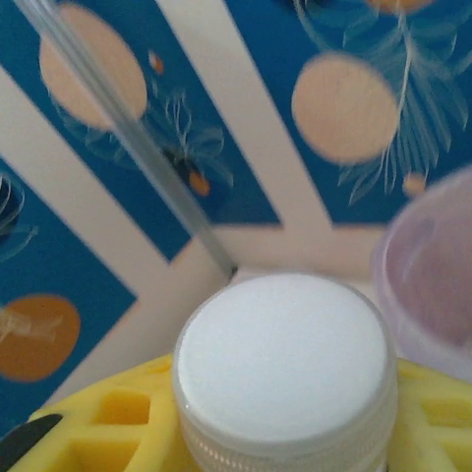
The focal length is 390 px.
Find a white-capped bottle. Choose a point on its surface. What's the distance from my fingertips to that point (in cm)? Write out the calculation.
Where the fingertips would meet: at (291, 374), depth ≈ 9.4 cm
White-capped bottle: at (284, 366), depth ≈ 5.9 cm
Forward = object depth − fingertip depth = 5.9 − 9.4 = -3.5 cm
Right of the fingertips ≈ -0.2 cm
Down from the fingertips ≈ -1.4 cm
Total distance = √(forward² + right² + down²) = √((-3.5)² + (-0.2)² + (-1.4)²) = 3.8 cm
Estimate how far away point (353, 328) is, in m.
0.065
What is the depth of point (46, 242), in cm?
74.2
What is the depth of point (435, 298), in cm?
45.8
